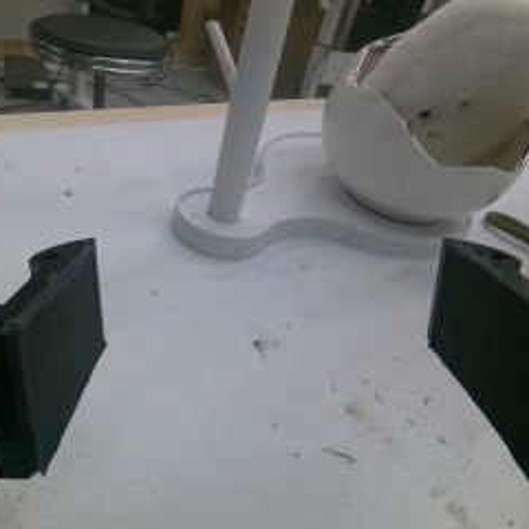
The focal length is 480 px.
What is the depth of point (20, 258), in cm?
23.9
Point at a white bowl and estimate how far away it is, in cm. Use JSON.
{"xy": [422, 192], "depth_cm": 29.4}
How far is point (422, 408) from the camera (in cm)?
21.6
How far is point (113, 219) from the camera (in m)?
0.28
